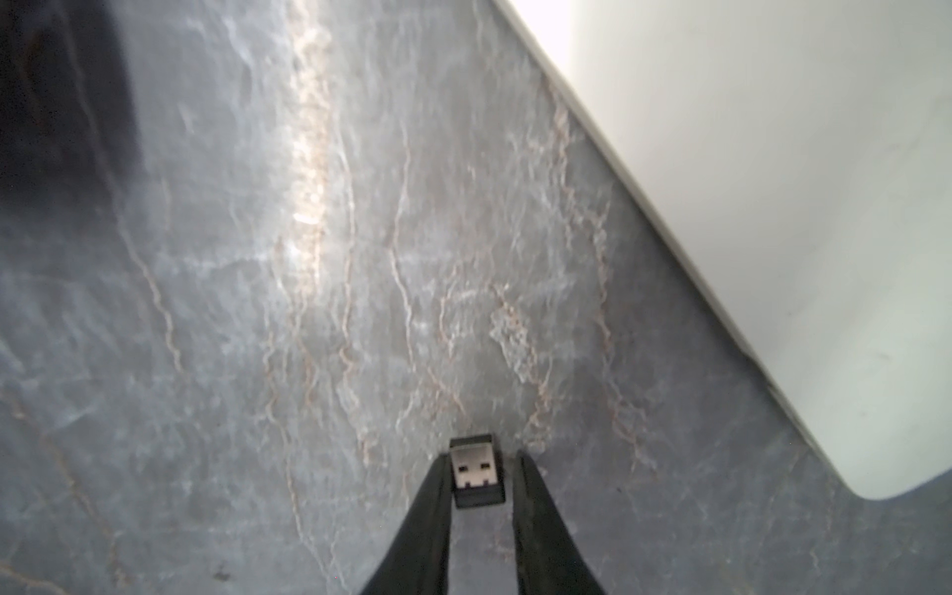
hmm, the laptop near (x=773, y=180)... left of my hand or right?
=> right
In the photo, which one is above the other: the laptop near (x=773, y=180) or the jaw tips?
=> the laptop near (x=773, y=180)
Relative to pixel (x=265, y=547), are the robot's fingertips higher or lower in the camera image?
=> higher
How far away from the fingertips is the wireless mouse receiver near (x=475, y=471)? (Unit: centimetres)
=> 0.7
